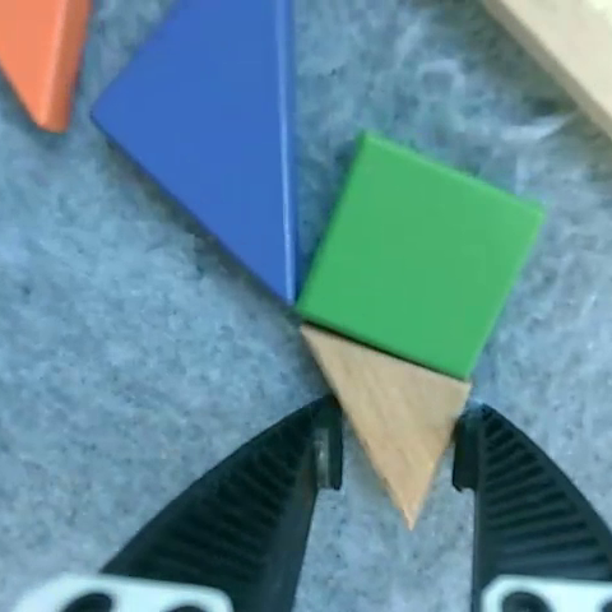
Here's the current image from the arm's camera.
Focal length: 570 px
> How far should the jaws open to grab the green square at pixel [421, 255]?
34 millimetres
